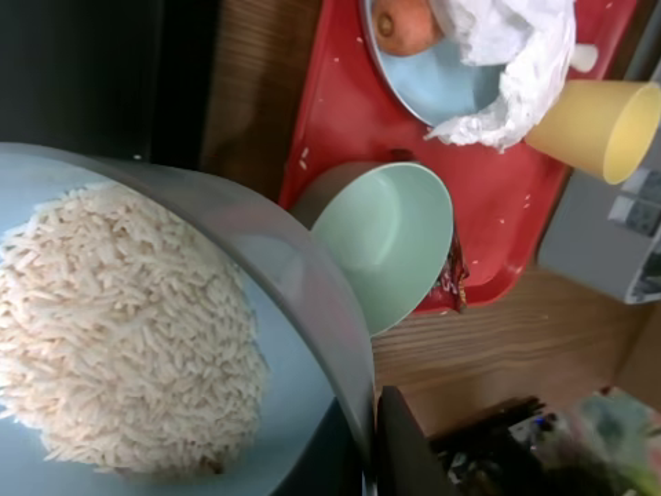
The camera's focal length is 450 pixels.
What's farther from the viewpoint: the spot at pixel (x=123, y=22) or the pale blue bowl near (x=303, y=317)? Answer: In terms of distance to the camera, between the spot at pixel (x=123, y=22) and the pale blue bowl near (x=303, y=317) the larger belongs to the spot at pixel (x=123, y=22).
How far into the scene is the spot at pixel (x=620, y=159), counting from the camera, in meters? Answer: Relative to the camera, the spot at pixel (x=620, y=159) sits at a depth of 0.337 m.
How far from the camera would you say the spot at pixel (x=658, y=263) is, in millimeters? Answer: In this image, the depth of the spot at pixel (x=658, y=263) is roughly 587 mm.
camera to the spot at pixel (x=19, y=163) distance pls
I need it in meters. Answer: From where the picture was taken, the spot at pixel (x=19, y=163) is about 0.088 m away.
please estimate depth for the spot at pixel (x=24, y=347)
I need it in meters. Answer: The distance between the lens and the spot at pixel (x=24, y=347) is 0.112 m.
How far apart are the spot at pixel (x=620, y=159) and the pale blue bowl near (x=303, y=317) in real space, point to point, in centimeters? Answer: The vector from the spot at pixel (x=620, y=159) to the pale blue bowl near (x=303, y=317) has a length of 36.7 cm.
